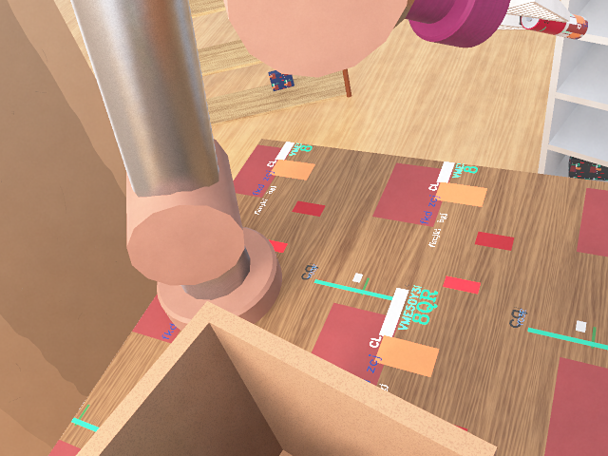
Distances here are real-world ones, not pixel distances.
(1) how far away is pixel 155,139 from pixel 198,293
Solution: 0.209 metres.
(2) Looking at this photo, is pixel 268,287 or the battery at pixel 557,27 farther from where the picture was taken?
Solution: Pixel 268,287.
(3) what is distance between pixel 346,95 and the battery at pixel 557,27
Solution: 1.637 metres.
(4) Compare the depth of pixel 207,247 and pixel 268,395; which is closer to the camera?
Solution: Pixel 268,395.
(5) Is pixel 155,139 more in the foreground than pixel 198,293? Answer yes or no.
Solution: Yes.
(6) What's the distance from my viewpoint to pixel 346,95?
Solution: 2.118 metres.
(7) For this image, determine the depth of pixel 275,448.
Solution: 0.518 metres.
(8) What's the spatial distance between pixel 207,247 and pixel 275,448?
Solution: 0.194 metres.
